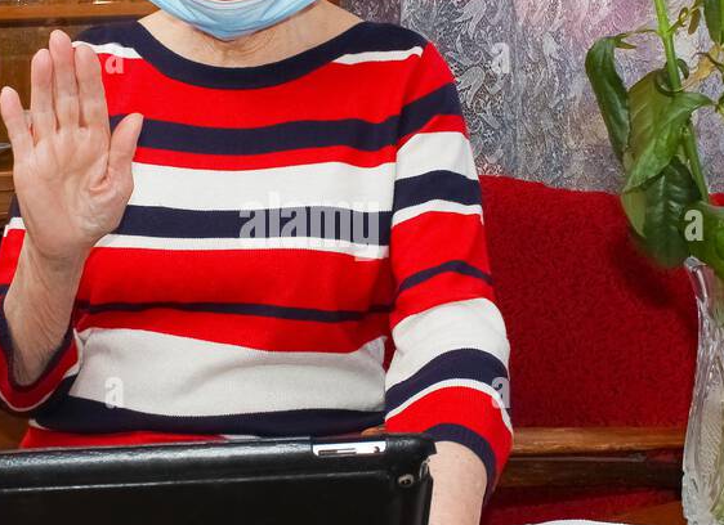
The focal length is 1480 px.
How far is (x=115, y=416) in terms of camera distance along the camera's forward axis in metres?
1.41

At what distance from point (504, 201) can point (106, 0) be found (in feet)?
3.53

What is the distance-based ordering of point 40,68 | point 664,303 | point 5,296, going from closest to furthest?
point 40,68, point 5,296, point 664,303

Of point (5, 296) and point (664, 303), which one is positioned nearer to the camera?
point (5, 296)

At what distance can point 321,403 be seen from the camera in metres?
1.43

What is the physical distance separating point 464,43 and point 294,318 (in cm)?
118

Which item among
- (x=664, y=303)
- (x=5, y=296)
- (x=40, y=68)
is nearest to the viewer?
(x=40, y=68)

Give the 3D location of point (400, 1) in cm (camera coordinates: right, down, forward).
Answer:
(7, -49, 278)

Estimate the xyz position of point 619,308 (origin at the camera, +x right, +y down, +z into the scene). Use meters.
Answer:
(0.30, 0.05, 1.76)

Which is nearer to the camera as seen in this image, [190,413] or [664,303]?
[190,413]

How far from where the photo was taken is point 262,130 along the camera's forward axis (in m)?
1.45

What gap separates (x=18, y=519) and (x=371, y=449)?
19 cm

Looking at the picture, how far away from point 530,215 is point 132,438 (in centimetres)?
65

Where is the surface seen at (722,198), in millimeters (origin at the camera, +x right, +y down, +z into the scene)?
(380, -67, 1584)

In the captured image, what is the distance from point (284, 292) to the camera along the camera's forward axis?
1.41 meters

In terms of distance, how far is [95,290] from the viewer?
141 centimetres

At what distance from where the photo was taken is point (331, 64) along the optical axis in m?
1.49

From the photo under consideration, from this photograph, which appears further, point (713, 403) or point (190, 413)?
point (190, 413)

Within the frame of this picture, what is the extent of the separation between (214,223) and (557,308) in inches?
21.1

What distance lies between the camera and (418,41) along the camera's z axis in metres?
1.52

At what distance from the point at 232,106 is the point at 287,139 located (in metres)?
0.07

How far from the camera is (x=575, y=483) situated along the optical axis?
1.60 m

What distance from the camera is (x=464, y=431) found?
1.20 m
